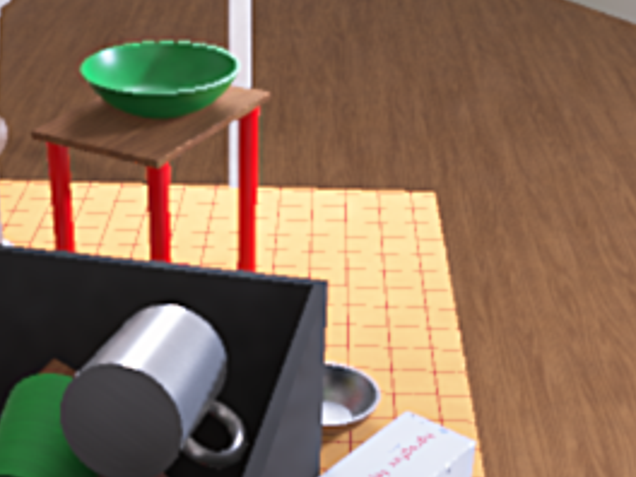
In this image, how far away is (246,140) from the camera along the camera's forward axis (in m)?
1.223

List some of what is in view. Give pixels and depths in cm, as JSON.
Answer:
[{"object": "bowl", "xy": [160, 73], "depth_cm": 122.4}, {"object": "mug", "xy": [150, 398], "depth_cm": 73.8}]

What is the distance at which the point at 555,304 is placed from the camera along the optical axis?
2813 millimetres

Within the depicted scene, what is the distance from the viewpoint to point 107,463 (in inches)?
29.84

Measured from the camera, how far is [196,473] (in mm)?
986
